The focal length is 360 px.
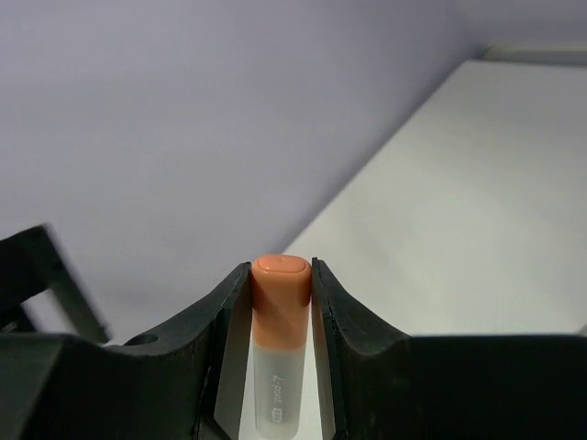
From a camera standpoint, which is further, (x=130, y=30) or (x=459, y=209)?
(x=130, y=30)

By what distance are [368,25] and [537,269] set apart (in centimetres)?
45.3

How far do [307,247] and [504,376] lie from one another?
62.4 cm

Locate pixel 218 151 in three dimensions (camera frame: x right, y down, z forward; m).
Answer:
(-0.130, -0.121, 0.617)

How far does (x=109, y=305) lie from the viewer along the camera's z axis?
27.32 inches

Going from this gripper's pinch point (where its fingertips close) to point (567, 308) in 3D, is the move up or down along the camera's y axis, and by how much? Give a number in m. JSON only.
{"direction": "down", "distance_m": 0.053}

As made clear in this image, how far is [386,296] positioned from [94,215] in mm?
496

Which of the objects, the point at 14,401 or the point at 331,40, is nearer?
the point at 14,401

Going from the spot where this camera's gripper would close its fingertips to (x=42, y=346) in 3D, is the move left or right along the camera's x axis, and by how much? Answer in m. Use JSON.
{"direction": "left", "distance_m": 0.019}

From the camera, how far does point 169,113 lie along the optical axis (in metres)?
0.573

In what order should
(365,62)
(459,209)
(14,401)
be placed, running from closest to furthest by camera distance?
(14,401) → (459,209) → (365,62)

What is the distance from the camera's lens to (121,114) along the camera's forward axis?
55.8cm

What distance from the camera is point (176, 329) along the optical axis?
81mm

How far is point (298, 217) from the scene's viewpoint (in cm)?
70.7

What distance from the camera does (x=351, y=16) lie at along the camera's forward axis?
1.878 ft

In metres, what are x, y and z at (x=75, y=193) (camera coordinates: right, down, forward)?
(-0.361, -0.047, 0.591)

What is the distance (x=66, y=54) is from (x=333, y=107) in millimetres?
411

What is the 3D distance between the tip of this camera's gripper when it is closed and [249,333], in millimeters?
34

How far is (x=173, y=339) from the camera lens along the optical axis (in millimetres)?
73

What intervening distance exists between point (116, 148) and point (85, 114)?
2.50 inches

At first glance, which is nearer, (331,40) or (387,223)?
(387,223)

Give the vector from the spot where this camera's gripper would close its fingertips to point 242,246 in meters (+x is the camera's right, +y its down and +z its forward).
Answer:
(-0.097, 0.026, 0.556)

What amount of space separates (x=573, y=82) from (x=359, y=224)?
1.070 ft

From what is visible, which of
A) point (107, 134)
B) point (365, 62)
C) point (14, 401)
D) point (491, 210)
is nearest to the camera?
point (14, 401)

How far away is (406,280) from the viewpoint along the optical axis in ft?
1.459

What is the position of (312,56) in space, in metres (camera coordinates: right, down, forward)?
(0.028, -0.270, 0.586)

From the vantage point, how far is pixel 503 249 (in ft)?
1.228
